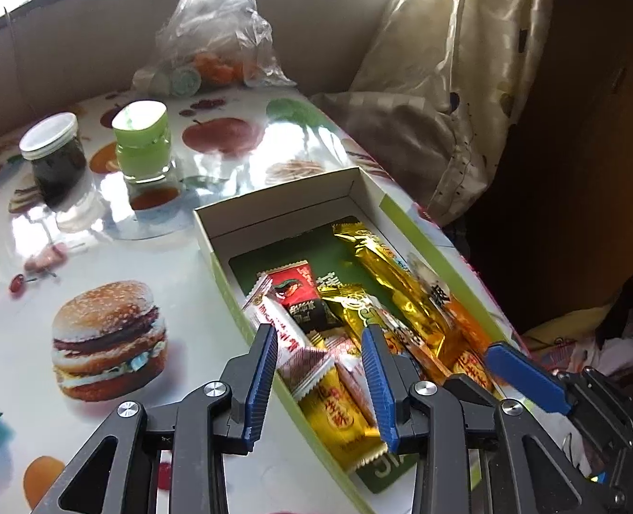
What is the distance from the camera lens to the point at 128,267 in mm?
188

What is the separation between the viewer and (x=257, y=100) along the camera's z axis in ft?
1.204

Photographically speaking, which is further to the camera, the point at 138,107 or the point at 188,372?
the point at 138,107

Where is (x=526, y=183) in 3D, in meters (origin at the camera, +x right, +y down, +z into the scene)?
(0.606, -0.213, 0.680)

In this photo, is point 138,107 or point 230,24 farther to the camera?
point 230,24

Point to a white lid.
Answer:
(49, 133)

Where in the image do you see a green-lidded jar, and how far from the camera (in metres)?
(144, 147), 0.210 metres

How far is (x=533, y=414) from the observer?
167 mm

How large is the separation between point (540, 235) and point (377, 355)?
0.860 meters

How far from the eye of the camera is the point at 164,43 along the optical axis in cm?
28.3

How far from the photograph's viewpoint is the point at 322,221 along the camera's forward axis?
0.813ft

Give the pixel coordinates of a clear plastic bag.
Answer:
[213,36]

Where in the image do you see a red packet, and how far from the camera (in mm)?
(295,279), 201 mm

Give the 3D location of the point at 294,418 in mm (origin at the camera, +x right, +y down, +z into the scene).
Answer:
(-12, 90, 146)

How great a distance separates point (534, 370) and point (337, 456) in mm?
113

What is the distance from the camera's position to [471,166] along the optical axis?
1.716ft

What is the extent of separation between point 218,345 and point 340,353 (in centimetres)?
7.6

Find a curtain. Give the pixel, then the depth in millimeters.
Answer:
(463, 55), 409 millimeters

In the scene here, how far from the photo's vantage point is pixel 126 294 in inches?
6.91

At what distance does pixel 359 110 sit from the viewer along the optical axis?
53.9 cm

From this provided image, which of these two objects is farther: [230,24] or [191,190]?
[230,24]

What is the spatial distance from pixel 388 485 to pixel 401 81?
702 mm
